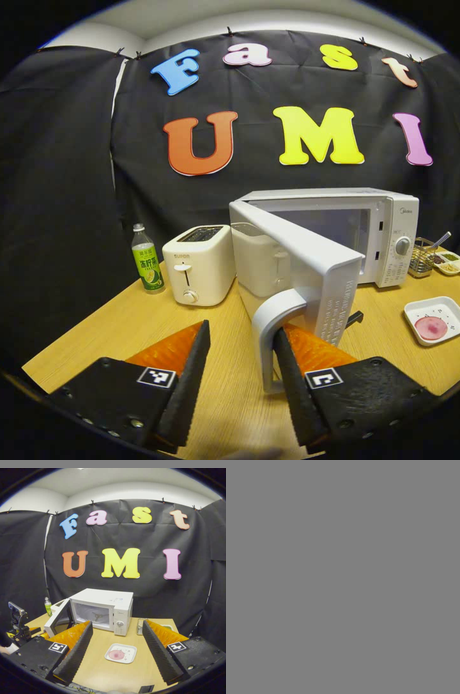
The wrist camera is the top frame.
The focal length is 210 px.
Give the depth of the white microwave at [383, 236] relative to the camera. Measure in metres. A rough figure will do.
0.34 m

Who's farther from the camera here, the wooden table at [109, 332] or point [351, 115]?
point [351, 115]

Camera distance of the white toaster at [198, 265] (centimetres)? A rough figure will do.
39 cm

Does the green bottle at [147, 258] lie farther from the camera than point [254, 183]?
nope

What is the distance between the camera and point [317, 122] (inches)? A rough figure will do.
25 in

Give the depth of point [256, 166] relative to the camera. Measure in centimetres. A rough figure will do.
71 cm

